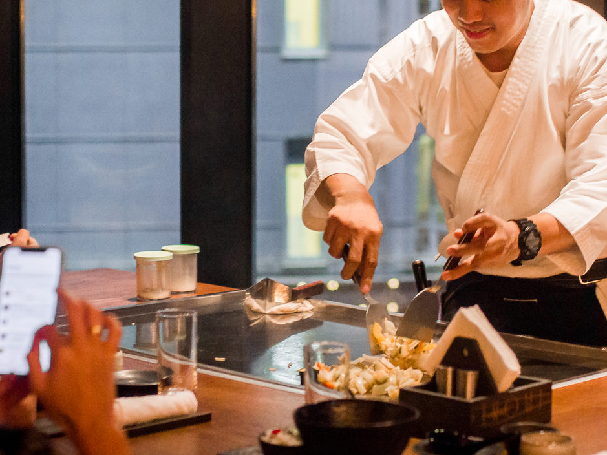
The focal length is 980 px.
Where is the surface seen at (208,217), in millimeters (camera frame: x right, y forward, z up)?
(-326, 3353, 35)

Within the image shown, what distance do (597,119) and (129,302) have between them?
1174 mm

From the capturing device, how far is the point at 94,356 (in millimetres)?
1045

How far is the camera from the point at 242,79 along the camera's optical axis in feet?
10.8

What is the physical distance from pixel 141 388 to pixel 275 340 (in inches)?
17.6

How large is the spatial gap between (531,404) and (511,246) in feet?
1.54

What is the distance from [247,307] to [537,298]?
25.7 inches

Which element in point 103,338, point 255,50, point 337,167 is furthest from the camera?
point 255,50

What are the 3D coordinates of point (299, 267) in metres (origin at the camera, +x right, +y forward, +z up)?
(-0.01, 3.68, -0.15)

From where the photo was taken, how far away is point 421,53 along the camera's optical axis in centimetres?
222

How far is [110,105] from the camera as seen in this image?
3703 millimetres

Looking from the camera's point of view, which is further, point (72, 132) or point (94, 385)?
point (72, 132)

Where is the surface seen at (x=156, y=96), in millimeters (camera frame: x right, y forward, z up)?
(-546, 3620, 487)

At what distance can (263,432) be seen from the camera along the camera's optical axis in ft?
4.41

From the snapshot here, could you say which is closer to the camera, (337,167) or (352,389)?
(352,389)

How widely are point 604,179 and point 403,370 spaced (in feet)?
2.06

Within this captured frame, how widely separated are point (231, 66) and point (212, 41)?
0.34 ft

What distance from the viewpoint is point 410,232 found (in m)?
3.75

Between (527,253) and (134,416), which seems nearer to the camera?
(134,416)

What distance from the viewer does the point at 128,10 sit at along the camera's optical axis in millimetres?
3624

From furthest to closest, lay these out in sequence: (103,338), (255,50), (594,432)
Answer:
(255,50) > (103,338) > (594,432)

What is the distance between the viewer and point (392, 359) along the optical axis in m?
1.63

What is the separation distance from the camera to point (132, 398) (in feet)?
4.68
